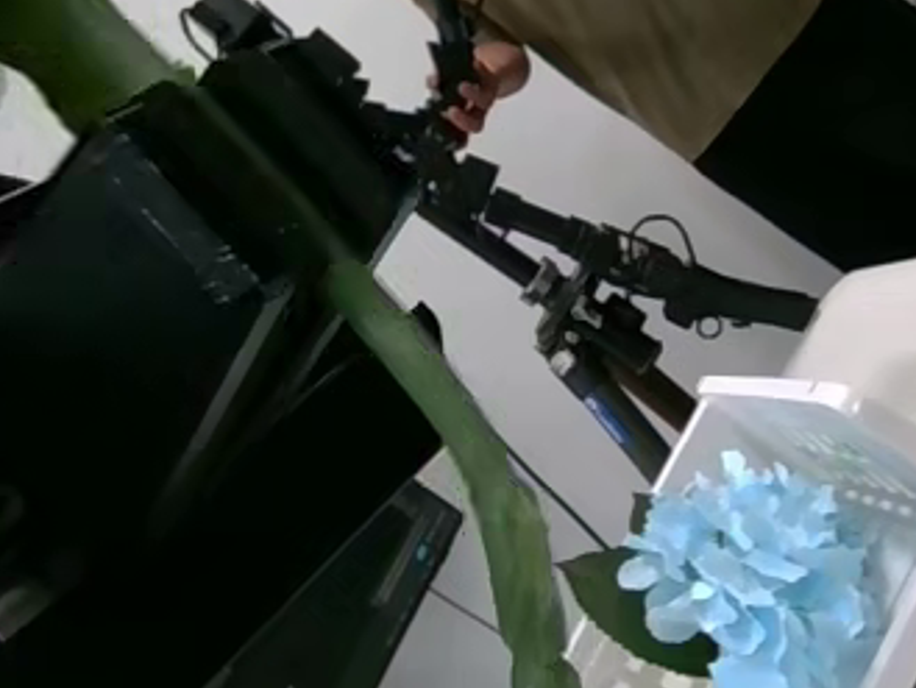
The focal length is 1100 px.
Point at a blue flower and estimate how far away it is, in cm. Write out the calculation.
Position in the image: (792, 608)
Endpoints: (680, 495), (857, 684)
Apparent size = √((857 − 680)² + (684 − 495)²) = 259 px
Physical size ≈ 14.3 cm
Distance from the camera = focal length × physical size / apparent size = 1100 × 14.3 / 259 = 60.7 cm
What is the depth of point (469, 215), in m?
1.03
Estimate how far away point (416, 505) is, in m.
2.15
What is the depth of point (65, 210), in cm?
9.2
